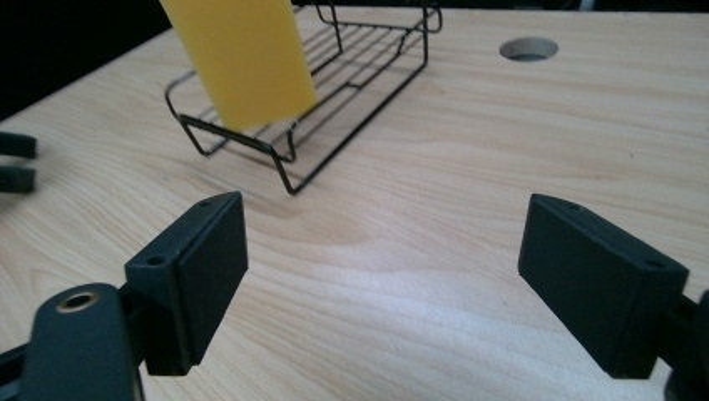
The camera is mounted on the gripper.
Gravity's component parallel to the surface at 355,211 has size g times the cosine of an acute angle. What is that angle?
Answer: ~90 deg.
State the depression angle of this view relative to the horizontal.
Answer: ~45 deg.
